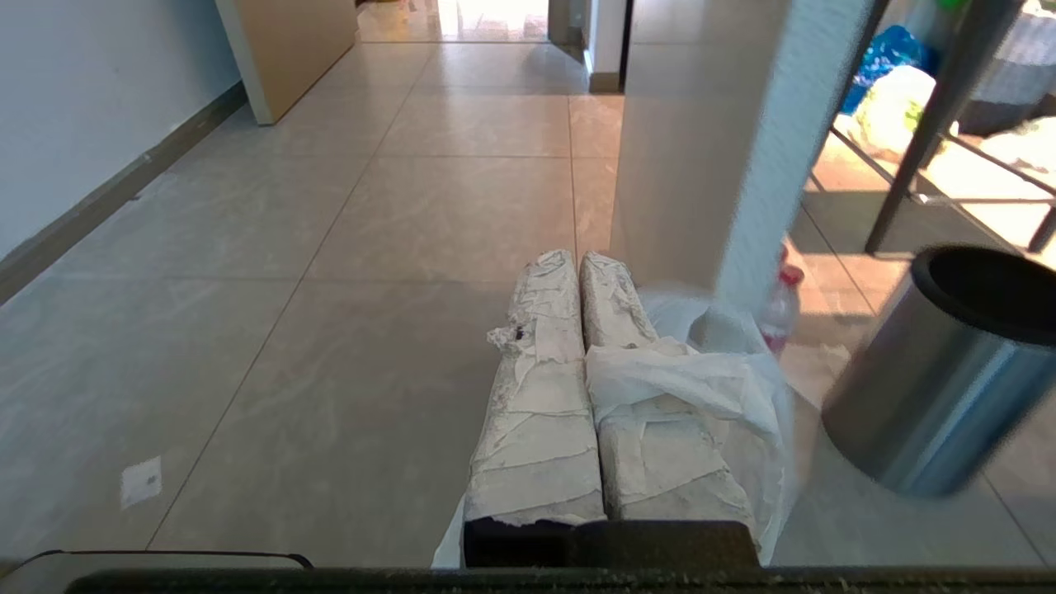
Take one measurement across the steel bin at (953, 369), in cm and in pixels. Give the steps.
True size ≈ 37.3 cm
Opposite edges: (882, 485), (1023, 257)
Size in pixels = sqrt((1023 - 882)^2 + (485 - 257)^2) = 268 px
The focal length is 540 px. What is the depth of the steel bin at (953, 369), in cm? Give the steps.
Distance = focal length * true size / size in pixels = 540 * 37.3 / 268 = 75.2 cm
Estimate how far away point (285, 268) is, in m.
1.23
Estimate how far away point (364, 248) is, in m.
1.28
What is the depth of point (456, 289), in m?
1.17
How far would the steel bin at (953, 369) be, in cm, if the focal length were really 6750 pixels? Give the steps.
Distance = focal length * true size / size in pixels = 6750 * 37.3 / 268 = 939.5 cm
